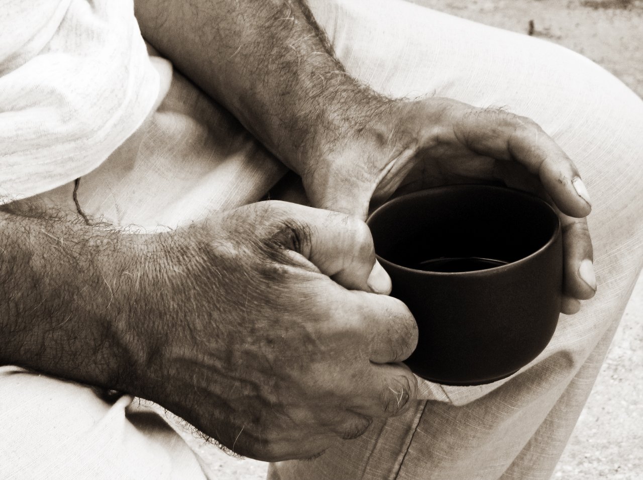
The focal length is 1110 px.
the dark ceramic cup at pixel (466, 294) depth from viewpoint:
18.5 inches
the surface at (190, 346) camera depth:
19.3 inches
the surface at (104, 95) distance from lens:
21.3 inches
measured depth of the surface at (197, 156):
24.1 inches
the surface at (311, 52) camera range:
24.3 inches
distance the dark ceramic cup at pixel (466, 294) to the surface at (190, 346):
4.8 inches
the surface at (197, 156)–the surface at (311, 52) distance:
3.4 inches
